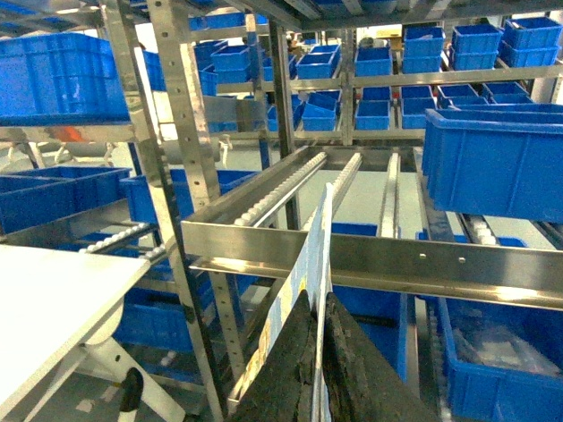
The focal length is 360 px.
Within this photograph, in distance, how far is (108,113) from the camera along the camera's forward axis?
81.8 centimetres

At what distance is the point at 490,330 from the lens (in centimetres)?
110.1

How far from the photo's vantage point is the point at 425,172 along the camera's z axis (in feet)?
2.84

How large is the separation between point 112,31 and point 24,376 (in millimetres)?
612

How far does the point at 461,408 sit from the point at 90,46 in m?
1.18

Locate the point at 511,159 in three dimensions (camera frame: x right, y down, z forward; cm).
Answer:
(39.5, -8.8, 60.8)

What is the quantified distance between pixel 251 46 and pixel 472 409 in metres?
1.23

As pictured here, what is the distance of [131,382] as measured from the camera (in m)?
0.92

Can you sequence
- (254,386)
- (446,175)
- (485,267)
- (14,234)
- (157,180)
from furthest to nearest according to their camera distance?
(14,234)
(157,180)
(446,175)
(485,267)
(254,386)

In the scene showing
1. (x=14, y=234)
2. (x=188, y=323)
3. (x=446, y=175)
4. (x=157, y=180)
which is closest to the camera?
(x=446, y=175)

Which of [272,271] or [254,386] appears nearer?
[254,386]

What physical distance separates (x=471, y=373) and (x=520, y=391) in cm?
10.4

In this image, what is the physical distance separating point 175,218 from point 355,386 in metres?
0.82

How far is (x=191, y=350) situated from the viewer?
121.4 cm

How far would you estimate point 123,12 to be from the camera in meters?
0.65

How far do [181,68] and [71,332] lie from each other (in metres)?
0.54

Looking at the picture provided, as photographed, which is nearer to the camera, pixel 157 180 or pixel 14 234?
pixel 157 180

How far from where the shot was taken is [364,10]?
1124 millimetres

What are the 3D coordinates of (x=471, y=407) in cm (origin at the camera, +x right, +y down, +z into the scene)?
(45.5, 47.2, 83.7)

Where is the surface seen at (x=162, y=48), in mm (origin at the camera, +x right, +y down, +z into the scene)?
(-216, -296, 660)

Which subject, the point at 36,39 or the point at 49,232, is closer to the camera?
the point at 36,39

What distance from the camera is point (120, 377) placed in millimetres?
910

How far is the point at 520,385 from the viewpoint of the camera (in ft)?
2.55
